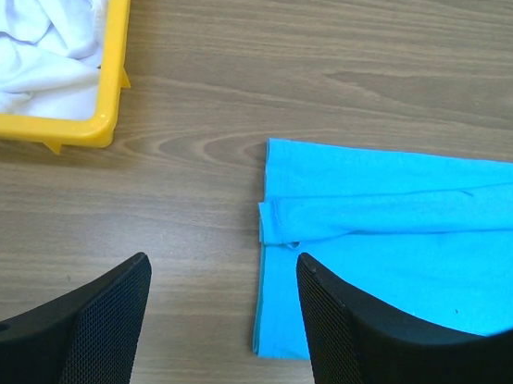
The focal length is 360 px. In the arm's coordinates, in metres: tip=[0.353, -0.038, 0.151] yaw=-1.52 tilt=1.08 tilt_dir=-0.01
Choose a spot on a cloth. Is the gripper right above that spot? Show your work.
Cloth: at (426, 232)
Spot straight below the gripper: (208, 275)
Error right in the image ≈ 0.181 m
Error up in the image ≈ 0.036 m
Image right, in the arm's axes = (cos(yaw), sin(yaw)) = (cos(-1.52), sin(-1.52)) = (0.051, -0.999)
Image up, in the arm's axes = (-sin(yaw), cos(yaw)) = (0.999, 0.051)
Move = error right × image right + error up × image up = 0.181 × (0.051, -0.999) + 0.036 × (0.999, 0.051) = (0.045, -0.179) m
Goal = tip + move = (0.353, -0.038) + (0.045, -0.179) = (0.398, -0.217) m
Distance to move = √(0.045² + (-0.179)²) = 0.185 m
Lined up (within 0.02 m)? 0.185 ≥ 0.02, so no
